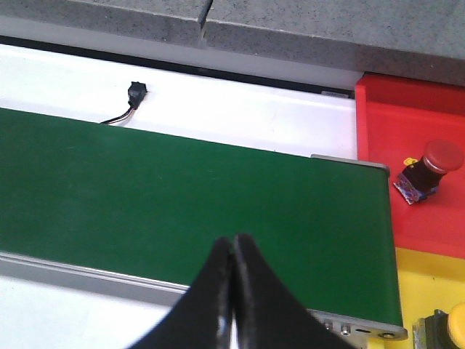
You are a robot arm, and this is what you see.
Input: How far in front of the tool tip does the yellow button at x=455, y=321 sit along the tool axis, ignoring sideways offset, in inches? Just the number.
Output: 4.6
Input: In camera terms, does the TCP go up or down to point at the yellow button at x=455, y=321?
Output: down
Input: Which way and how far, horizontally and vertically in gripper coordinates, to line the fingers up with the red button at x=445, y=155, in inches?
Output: right 8.3 and down 1.8
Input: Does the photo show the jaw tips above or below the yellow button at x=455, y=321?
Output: above
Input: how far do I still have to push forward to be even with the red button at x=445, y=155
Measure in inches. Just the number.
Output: 9.7
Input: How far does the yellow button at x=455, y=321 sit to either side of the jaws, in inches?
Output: right 6.5
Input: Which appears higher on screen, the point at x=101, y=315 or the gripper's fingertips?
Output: the gripper's fingertips
